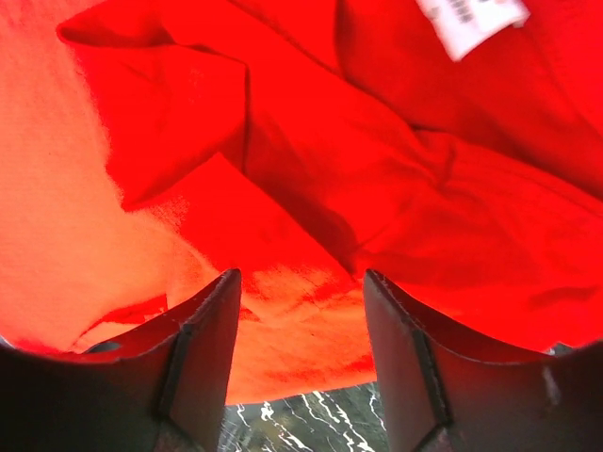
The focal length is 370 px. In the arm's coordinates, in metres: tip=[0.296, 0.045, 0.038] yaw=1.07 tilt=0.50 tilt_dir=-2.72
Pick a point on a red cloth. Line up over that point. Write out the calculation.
Red cloth: pixel (302, 145)
Going straight down, the gripper lands at: (306, 269)
Offset right in the picture ≈ -0.008 m
Offset up in the picture ≈ 0.047 m
Picture right, in the arm's axes = (cos(yaw), sin(yaw)) = (cos(1.07), sin(1.07)) = (0.480, 0.877)
Picture up, in the arm's axes = (-sin(yaw), cos(yaw)) = (-0.877, 0.480)
Move = offset right × picture right + offset up × picture up = -0.008 × (0.480, 0.877) + 0.047 × (-0.877, 0.480) = (-0.045, 0.016) m
New position = tip + move = (0.296, 0.045) + (-0.045, 0.016) = (0.251, 0.061) m
Length of the move = √((-0.045)² + 0.016²) = 0.048 m
Already lined up (within 0.02 m)? 0.048 ≥ 0.02, so no
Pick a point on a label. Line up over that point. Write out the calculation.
Label: pixel (464, 23)
Going straight down, the gripper lands at: (306, 269)
Offset right in the picture ≈ 0.042 m
Offset up in the picture ≈ 0.092 m
Picture right, in the arm's axes = (cos(yaw), sin(yaw)) = (cos(1.07), sin(1.07)) = (0.480, 0.877)
Picture up, in the arm's axes = (-sin(yaw), cos(yaw)) = (-0.877, 0.480)
Move = offset right × picture right + offset up × picture up = 0.042 × (0.480, 0.877) + 0.092 × (-0.877, 0.480) = (-0.061, 0.081) m
New position = tip + move = (0.296, 0.045) + (-0.061, 0.081) = (0.235, 0.126) m
Length of the move = √((-0.061)² + 0.081²) = 0.101 m
Already lined up (within 0.02 m)? 0.101 ≥ 0.02, so no
